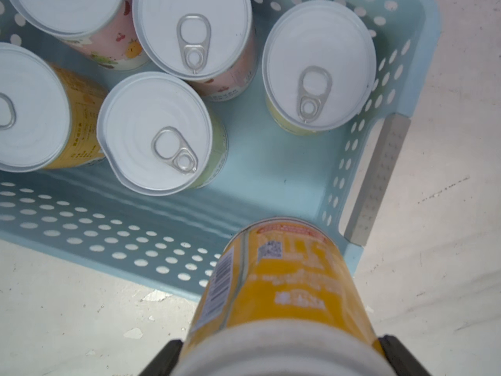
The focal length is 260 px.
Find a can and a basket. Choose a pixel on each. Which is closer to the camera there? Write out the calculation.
Can: at (192, 10), depth ≈ 16.7 cm
Basket: at (70, 213), depth ≈ 20.5 cm
Depths: 16.7 < 20.5
Answer: can
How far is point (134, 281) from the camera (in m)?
0.16
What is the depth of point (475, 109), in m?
0.24
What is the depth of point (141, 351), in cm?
25.9
